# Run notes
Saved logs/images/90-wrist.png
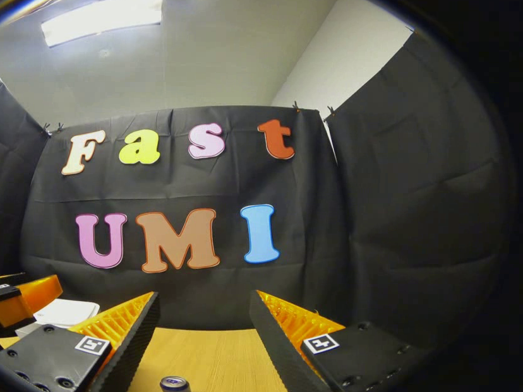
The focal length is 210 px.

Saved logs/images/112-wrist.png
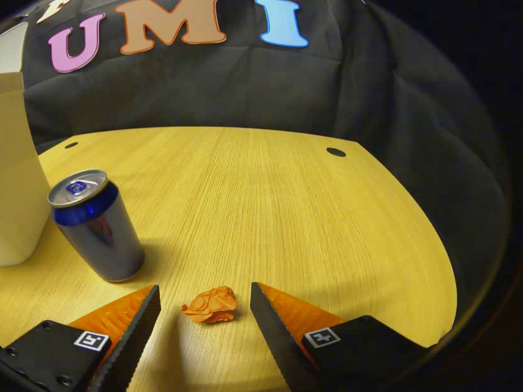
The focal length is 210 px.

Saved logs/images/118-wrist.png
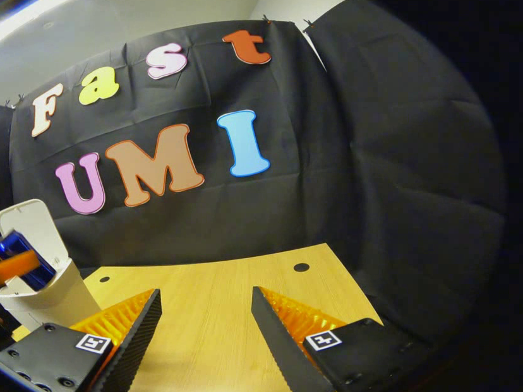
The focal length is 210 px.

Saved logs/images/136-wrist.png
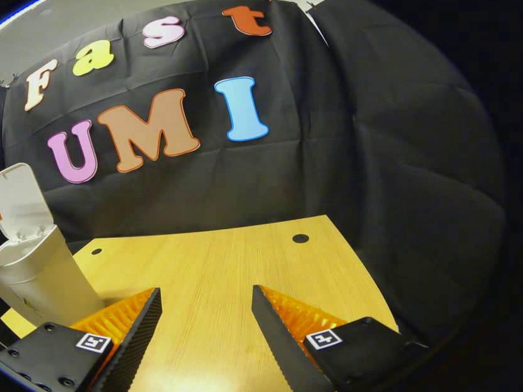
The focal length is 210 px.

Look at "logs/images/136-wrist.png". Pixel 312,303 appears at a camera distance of 0.382 meters.
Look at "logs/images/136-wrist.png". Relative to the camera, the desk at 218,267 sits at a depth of 0.540 meters.
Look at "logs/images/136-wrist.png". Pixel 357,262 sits 0.502 meters from the camera.
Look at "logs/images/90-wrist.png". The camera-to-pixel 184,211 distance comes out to 0.883 meters.
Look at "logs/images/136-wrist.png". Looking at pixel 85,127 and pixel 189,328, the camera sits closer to pixel 189,328.
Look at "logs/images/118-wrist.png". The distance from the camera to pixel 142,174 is 0.748 meters.
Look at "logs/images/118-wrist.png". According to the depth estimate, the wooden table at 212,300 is 0.536 meters from the camera.
